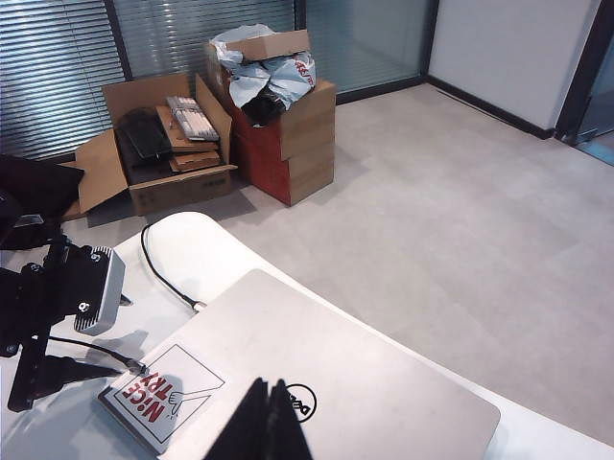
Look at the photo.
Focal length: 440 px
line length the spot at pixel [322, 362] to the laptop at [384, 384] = 6.6 cm
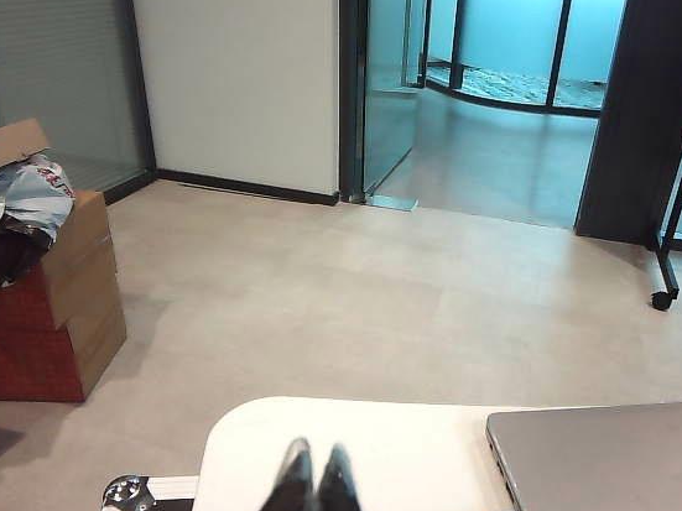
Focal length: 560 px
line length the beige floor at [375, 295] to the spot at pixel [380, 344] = 28.1 cm
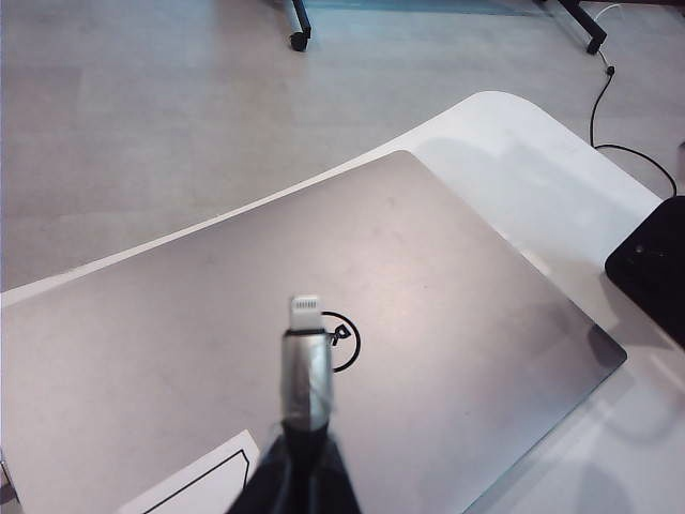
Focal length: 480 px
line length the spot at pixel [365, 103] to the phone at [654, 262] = 141.4 cm
